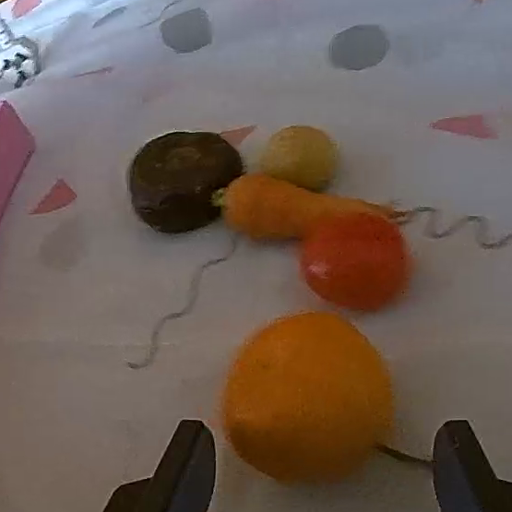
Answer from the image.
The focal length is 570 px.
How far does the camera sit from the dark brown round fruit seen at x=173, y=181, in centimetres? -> 19.3 cm.
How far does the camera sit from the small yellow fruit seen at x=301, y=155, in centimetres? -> 18.8 cm.
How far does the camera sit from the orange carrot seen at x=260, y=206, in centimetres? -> 17.9 cm.
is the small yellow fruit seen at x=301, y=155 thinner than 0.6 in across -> No.
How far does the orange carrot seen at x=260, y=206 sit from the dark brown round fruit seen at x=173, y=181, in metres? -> 0.037 m.
